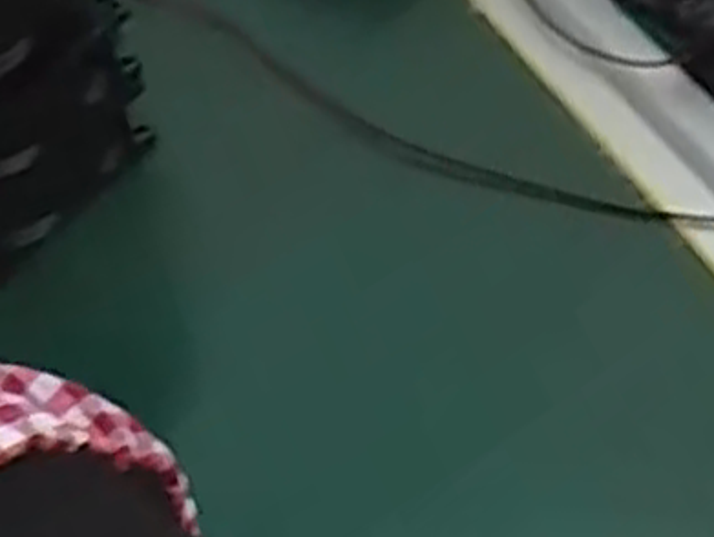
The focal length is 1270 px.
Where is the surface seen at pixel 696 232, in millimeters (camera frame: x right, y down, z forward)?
(102, -11, 378)

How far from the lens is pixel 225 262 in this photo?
1.576 ft

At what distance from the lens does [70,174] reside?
0.39 m

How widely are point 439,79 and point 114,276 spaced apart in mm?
176

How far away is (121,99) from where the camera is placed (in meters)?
0.40

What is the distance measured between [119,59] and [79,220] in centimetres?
5.2

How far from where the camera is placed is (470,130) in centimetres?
56.4

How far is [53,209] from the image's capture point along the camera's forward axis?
1.278 feet

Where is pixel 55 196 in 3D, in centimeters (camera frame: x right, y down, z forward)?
(-9.1, -2.2, 38.8)

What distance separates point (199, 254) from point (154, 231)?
32 millimetres

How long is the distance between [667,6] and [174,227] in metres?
0.18

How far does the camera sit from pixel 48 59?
37.6 cm

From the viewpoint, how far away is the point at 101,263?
0.43m

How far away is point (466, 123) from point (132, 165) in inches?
7.57

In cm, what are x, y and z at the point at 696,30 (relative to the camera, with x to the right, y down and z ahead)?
(11.2, -7.8, 41.7)

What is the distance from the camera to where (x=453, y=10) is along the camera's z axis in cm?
51.4

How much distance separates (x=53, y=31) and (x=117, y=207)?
0.199 feet

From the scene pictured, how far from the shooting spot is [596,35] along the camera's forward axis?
18.51 inches
